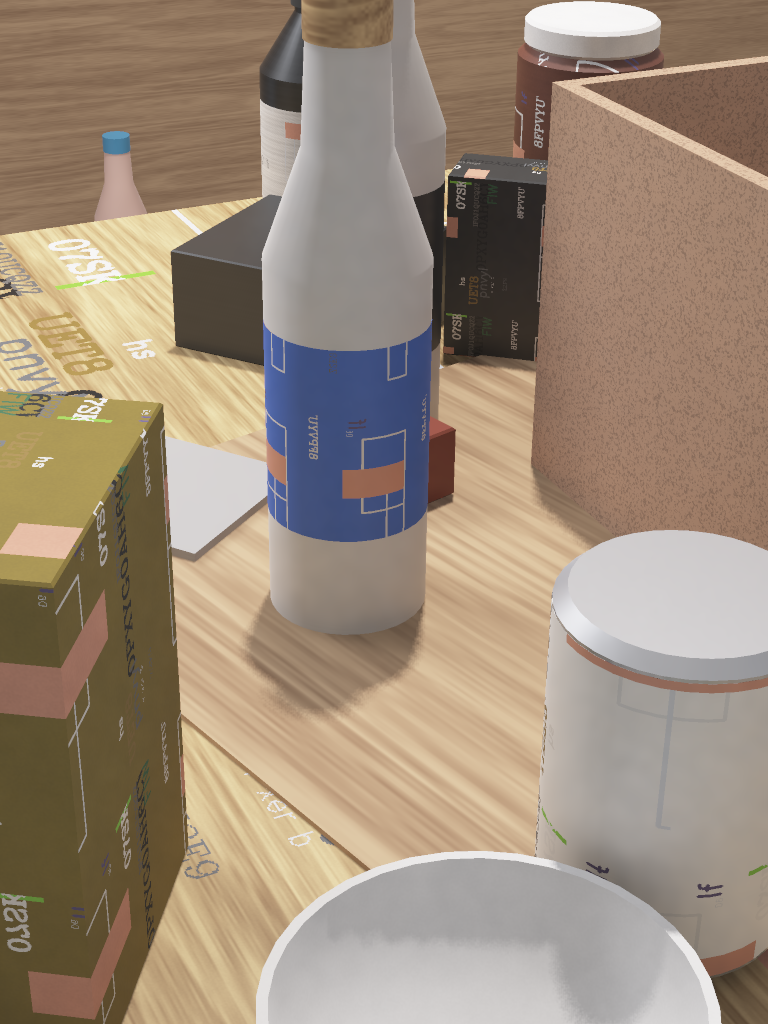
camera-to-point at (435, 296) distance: 0.771 m
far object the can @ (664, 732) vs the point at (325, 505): the point at (325, 505)
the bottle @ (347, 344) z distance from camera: 0.595 m
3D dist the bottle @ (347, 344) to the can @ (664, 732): 0.202 m
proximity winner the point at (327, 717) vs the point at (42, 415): the point at (42, 415)
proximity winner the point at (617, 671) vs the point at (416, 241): the point at (617, 671)
